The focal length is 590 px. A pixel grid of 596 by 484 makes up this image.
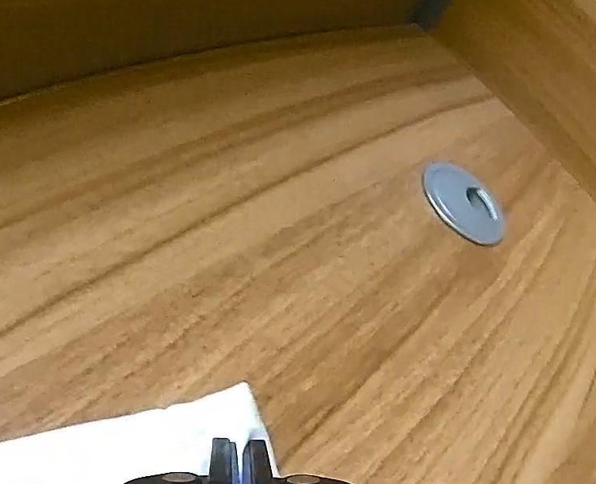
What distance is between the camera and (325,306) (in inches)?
9.47

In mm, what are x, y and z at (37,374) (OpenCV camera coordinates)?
(-82, 41, 171)

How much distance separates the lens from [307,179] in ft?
0.933

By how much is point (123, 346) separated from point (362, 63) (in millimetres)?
270

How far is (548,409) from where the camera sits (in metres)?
0.266

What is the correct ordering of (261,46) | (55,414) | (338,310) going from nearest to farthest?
(55,414), (338,310), (261,46)

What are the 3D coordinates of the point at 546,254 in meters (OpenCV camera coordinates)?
(0.155, 0.005, 0.347)

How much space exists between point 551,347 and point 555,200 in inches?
5.63

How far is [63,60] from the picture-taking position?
0.246m

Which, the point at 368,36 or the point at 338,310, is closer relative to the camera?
the point at 338,310

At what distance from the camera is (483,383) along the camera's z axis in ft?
0.840

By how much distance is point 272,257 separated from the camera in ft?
0.802

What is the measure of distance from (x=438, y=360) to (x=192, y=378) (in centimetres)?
11.3

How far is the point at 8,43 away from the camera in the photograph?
8.49 inches

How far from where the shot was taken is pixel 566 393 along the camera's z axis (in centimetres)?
28.0

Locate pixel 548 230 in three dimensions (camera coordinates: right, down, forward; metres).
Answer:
(0.164, -0.011, 0.366)

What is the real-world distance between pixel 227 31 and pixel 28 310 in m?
0.201

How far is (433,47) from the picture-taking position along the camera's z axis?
463 mm

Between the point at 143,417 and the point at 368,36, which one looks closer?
the point at 143,417

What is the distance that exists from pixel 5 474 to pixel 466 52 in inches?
17.80

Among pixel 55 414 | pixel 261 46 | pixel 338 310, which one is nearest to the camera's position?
pixel 55 414

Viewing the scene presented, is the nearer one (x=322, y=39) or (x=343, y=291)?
(x=343, y=291)

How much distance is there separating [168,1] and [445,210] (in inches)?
7.10
